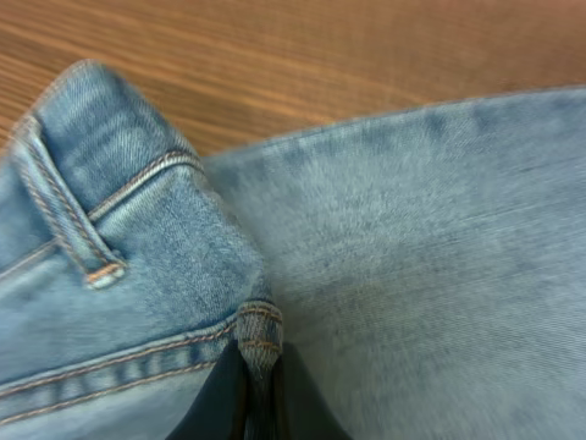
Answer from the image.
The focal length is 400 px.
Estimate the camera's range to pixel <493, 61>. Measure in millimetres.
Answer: roughly 156mm
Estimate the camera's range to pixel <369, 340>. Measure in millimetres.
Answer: roughly 121mm
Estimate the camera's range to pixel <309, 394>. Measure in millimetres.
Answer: roughly 67mm
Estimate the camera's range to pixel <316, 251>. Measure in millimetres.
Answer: roughly 129mm
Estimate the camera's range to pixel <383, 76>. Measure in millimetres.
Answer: roughly 156mm
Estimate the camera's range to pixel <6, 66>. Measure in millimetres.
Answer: roughly 163mm
